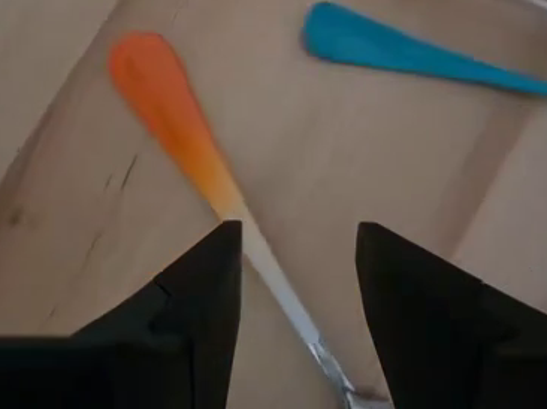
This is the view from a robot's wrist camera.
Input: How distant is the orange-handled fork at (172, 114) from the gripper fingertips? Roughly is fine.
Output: 7 cm
